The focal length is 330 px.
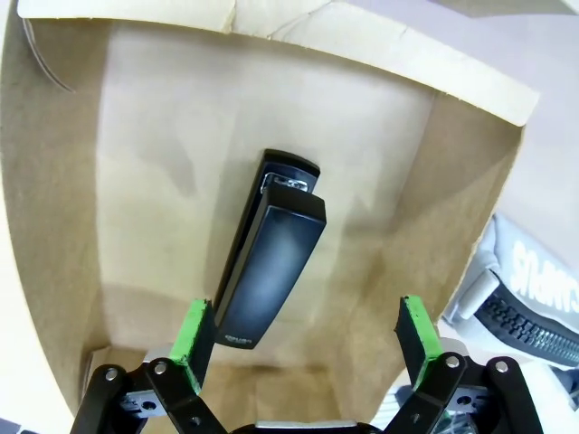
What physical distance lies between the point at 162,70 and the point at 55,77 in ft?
0.197

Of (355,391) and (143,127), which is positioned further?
(355,391)

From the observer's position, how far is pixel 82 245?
0.542ft

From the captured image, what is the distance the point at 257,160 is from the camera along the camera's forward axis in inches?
6.94

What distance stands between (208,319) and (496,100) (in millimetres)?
137

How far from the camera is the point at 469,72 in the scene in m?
0.089

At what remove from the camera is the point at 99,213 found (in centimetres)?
17.8

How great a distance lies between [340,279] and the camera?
22.1cm

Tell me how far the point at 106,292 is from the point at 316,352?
0.168m

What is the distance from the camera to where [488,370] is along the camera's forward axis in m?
0.081

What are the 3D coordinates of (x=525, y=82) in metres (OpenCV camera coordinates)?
(0.161, -0.097, 0.169)

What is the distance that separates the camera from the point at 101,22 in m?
0.118

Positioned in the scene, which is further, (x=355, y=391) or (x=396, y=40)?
(x=355, y=391)

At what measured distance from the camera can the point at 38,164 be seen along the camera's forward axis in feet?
0.345

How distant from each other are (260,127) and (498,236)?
6.57 inches

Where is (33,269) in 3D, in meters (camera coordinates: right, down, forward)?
(-0.110, 0.020, 0.110)

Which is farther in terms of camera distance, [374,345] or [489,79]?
[374,345]

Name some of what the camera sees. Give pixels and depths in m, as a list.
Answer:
- black stapler (272, 254): 0.148 m
- cardboard box (137, 163): 0.168 m
